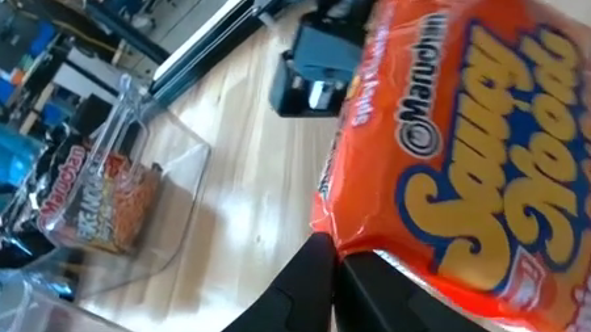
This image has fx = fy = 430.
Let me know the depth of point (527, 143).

121 millimetres.

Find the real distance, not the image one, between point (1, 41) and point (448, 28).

5013 millimetres.

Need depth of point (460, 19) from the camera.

128 millimetres.

